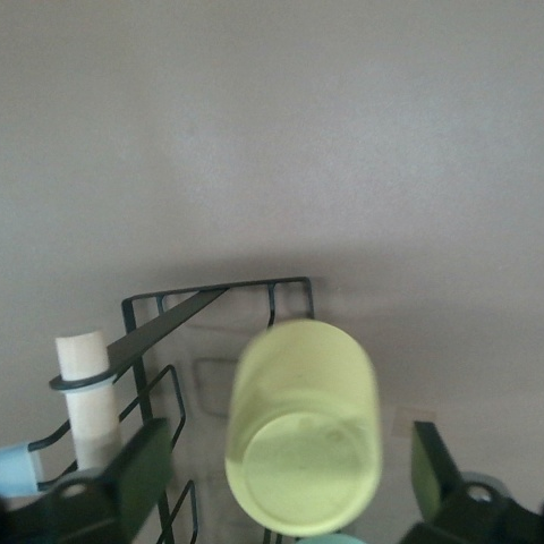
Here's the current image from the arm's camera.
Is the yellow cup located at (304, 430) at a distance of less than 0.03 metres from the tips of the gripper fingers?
yep
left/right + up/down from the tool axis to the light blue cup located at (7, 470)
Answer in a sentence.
The horizontal and vertical correction to target the light blue cup located at (7, 470) is 0.102 metres left and 0.009 metres down.
